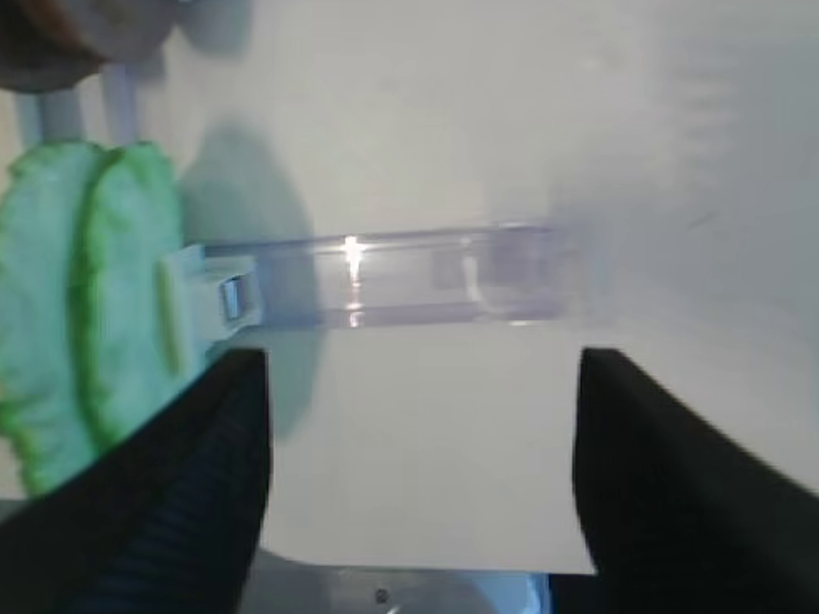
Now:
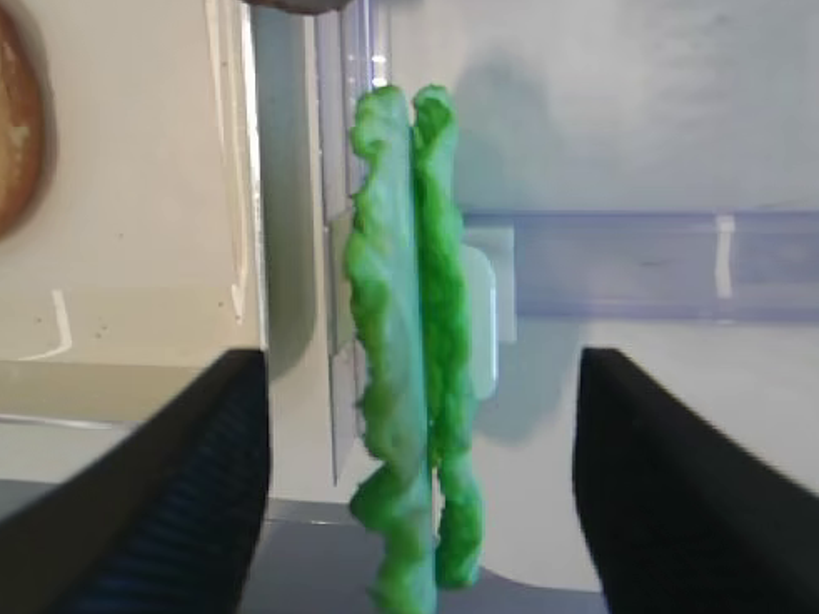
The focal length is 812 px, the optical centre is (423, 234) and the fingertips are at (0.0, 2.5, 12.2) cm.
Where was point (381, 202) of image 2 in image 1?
[18, 207]
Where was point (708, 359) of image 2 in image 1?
[418, 355]
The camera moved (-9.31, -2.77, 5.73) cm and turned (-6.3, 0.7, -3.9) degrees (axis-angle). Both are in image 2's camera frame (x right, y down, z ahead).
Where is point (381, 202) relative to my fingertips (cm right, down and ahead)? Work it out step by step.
Match in image 1: (18, 207)
Lens distortion: small
With the camera's turn undone = (18, 207) rotated by (6.3, -0.7, 3.9) degrees = (7, 88)
Parallax in x = 7 - 381 = -374 px
Pixels from centre = 7 - 423 = -416 px
Depth = (focal length * move right - pixels from centre * move ahead) / parallax = (812 * (-9.31) - (-416) * 5.73) / (-374) = (-7559.72 - (-2383.68)) / (-374) = -5176.04 / (-374) = 13.8 cm
Right of the camera = (x - centre x) * depth / focal length = (381 - 423) * 13.8 / 812 = -0.7 cm
Down from the camera = (y - centre y) * depth / focal length = (202 - 234) * 13.8 / 812 = -0.5 cm
Offset = (right, down, depth) - fingertips = (-0.7, -0.5, 13.8) - (0.0, 2.5, 12.2) = (-0.7, -3.0, 1.6) cm
Would closing now pinch that exact spot? no
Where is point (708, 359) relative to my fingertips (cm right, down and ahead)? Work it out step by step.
Match in image 1: (418, 355)
Lens distortion: small
With the camera's turn undone = (418, 355) rotated by (6.3, -0.7, 3.9) degrees = (403, 264)
Parallax in x = 403 - 708 = -305 px
Pixels from centre = 403 - 423 = -20 px
Depth = (focal length * move right - pixels from centre * move ahead) / parallax = (812 * (-9.31) - (-20) * 5.73) / (-305) = (-7559.72 - (-114.6)) / (-305) = -7445.12 / (-305) = 24.4 cm
Right of the camera = (x - centre x) * depth / focal length = (708 - 423) * 24.4 / 812 = 8.6 cm
Down from the camera = (y - centre y) * depth / focal length = (359 - 234) * 24.4 / 812 = 3.8 cm
Offset = (right, down, depth) - fingertips = (8.6, 3.8, 24.4) - (0.0, 2.5, 12.2) = (8.6, 1.3, 12.2) cm
Would closing now pinch that exact spot? no
